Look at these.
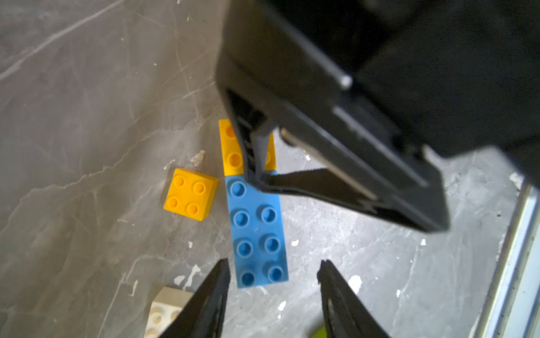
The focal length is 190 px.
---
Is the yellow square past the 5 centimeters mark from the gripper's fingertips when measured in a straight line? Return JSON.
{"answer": true}
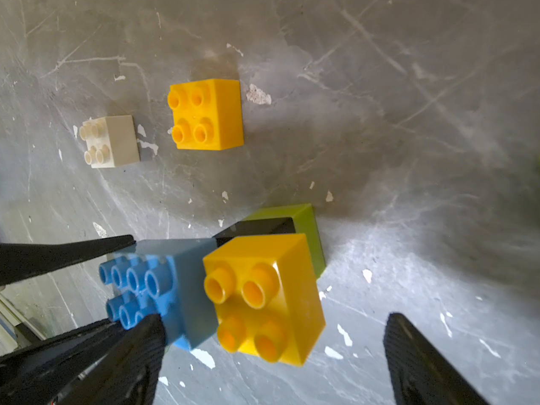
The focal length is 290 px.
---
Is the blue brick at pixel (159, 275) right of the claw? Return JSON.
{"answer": false}
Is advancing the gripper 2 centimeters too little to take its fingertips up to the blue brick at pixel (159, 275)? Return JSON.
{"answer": false}
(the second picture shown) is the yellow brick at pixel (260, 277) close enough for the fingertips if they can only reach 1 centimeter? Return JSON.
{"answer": false}
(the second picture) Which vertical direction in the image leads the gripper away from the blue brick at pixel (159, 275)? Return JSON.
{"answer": "down"}
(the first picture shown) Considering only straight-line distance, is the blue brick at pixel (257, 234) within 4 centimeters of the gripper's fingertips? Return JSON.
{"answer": true}
